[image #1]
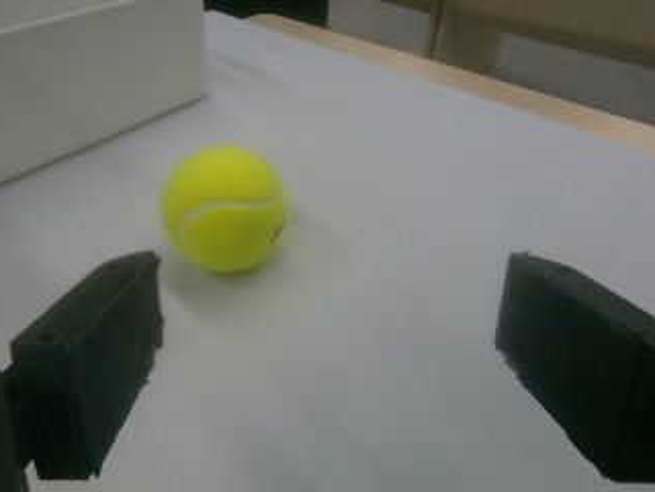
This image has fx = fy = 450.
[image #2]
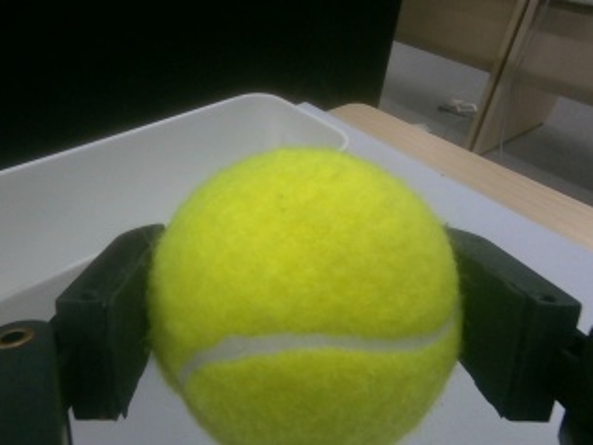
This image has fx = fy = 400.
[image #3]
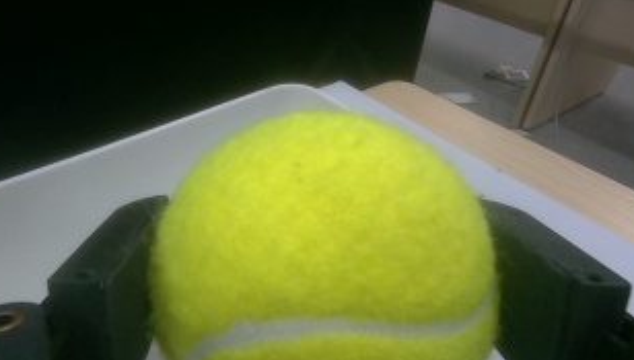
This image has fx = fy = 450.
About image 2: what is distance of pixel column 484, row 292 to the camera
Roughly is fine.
82 mm.
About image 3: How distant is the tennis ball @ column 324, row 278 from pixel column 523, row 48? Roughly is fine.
2601 mm.
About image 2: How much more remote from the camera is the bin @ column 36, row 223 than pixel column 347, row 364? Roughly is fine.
153 mm.
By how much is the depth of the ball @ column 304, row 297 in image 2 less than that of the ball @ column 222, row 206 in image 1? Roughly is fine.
142 mm.
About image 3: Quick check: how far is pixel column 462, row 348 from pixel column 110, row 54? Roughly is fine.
1147 mm.
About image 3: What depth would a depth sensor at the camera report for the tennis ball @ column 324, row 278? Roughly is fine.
68 mm.
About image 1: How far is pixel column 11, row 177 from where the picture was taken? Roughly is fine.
295 mm.
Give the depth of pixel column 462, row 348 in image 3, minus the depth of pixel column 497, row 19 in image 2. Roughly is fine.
-1399 mm.
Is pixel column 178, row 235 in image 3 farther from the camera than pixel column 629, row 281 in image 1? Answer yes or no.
No.
